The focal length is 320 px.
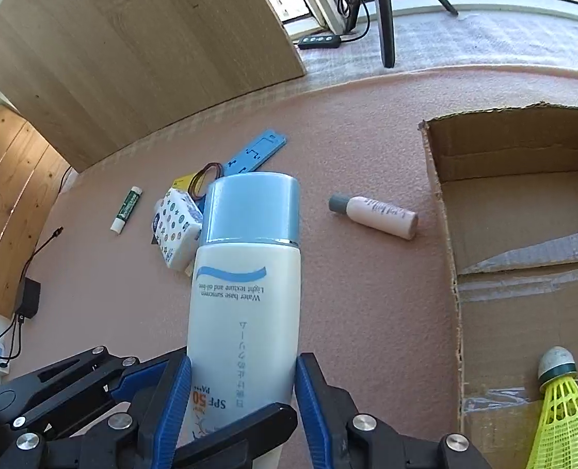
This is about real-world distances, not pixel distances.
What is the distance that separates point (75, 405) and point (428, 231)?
244 mm

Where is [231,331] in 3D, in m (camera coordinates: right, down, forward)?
(-0.020, 0.035, 0.109)

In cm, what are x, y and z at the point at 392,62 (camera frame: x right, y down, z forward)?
(13.2, -21.2, 33.3)

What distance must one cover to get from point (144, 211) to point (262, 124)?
0.192 metres

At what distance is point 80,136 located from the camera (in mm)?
525

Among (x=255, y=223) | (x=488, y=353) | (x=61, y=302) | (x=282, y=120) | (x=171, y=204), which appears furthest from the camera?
(x=61, y=302)

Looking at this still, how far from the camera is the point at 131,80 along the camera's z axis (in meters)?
0.422

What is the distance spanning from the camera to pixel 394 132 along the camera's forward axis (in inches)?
11.14

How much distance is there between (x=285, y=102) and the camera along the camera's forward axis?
37.5 centimetres

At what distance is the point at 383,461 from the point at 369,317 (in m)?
0.157

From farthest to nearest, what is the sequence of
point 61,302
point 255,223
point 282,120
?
point 61,302
point 282,120
point 255,223

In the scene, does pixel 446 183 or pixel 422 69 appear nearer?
pixel 446 183

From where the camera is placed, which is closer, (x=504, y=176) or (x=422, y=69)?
(x=504, y=176)

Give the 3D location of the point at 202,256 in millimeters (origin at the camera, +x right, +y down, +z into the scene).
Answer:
(-35, 8, 123)

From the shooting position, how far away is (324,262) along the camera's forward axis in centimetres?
24.8

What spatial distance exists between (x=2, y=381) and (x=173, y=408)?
0.663m

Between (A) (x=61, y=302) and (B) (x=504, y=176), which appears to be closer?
(B) (x=504, y=176)

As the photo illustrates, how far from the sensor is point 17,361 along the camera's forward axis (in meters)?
0.391

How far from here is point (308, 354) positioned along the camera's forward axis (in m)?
0.114

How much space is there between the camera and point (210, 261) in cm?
11.9

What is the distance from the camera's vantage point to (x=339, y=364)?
203mm

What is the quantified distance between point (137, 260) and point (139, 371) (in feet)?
0.860

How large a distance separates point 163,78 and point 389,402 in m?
0.492
